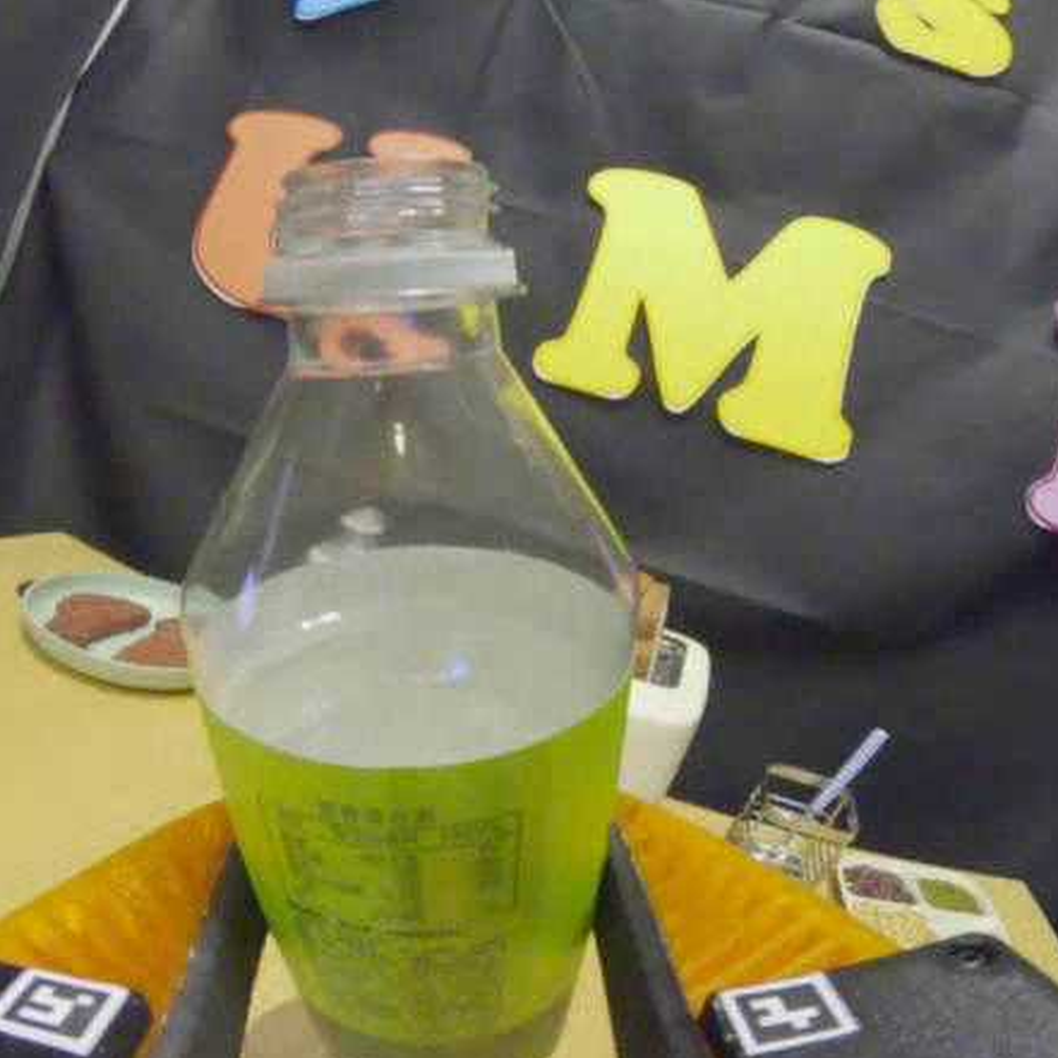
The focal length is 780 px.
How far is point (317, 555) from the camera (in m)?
0.093
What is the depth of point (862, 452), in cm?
66.9
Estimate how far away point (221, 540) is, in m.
0.100
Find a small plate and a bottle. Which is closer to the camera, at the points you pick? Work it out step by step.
Small plate: at (92, 660), depth: about 57.4 cm
Bottle: at (411, 581), depth: about 9.1 cm
Depths: 9.1 < 57.4
Closer: bottle
